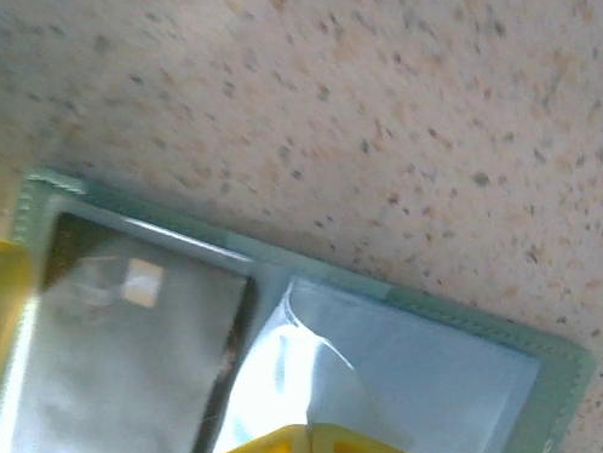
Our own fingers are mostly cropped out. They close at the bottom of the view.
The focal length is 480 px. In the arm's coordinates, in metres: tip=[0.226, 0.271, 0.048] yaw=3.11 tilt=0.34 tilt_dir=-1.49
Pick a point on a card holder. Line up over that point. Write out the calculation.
Card holder: at (558, 370)
Spot straight below the gripper: (317, 383)
Error right in the image: about 0.066 m
Error up in the image: about 0.002 m
Image right, in the arm's axes = (cos(yaw), sin(yaw)) = (cos(3.11), sin(3.11)) = (-1.000, 0.032)
Image up, in the arm's axes = (-sin(yaw), cos(yaw)) = (-0.032, -1.000)
Move = error right * image right + error up * image up = 0.066 * (-1.000, 0.032) + 0.002 * (-0.032, -1.000) = (-0.066, 0.000) m
Target = tip + move = (0.226, 0.271) + (-0.066, 0.000) = (0.160, 0.271) m
Distance to move = sqrt((-0.066)^2 + 0.000^2) = 0.066 m
Lined up before moving (within 0.02 m)? 0.066 >= 0.02, so no
